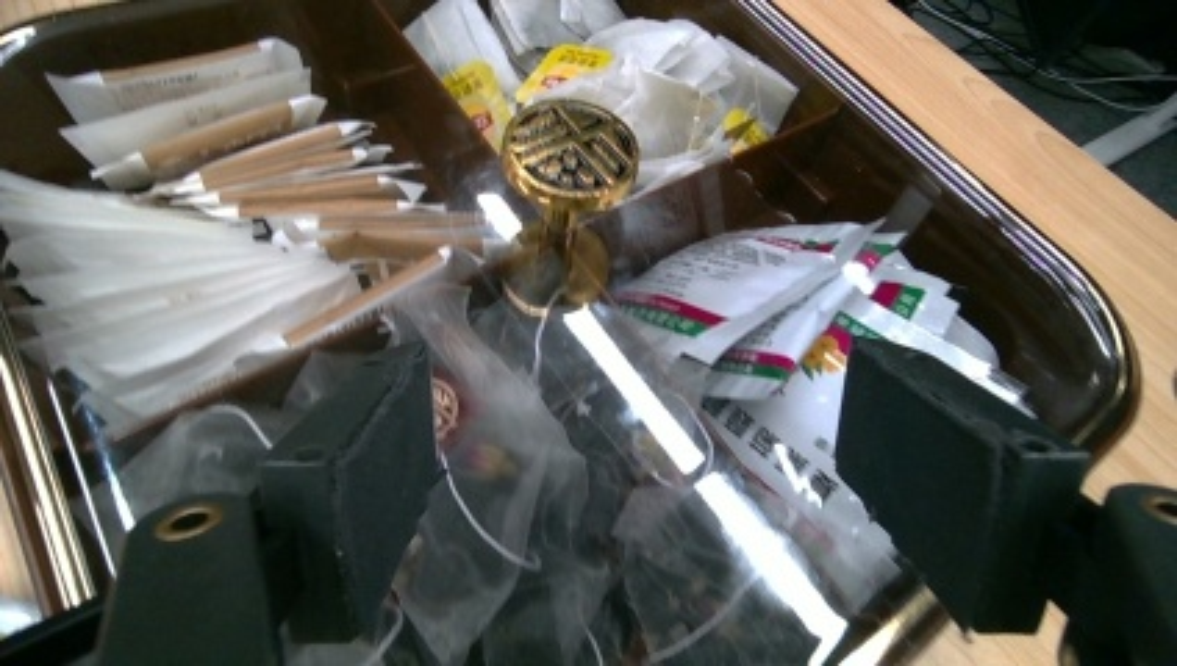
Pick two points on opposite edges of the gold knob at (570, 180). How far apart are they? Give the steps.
Actual size ≈ 5.0 cm
Edges: (567, 100), (575, 302)
Size in pixels = √((575 - 567)² + (302 - 100)²) = 202 px
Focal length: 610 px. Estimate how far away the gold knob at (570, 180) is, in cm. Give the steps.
Depth = focal length × actual size / size in pixels = 610 × 5.0 / 202 = 15.1 cm
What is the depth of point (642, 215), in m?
0.186
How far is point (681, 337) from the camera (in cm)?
16.1
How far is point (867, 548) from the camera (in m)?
0.144
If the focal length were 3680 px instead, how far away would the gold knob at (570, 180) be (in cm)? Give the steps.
Depth = focal length × actual size / size in pixels = 3680 × 5.0 / 202 = 91.1 cm
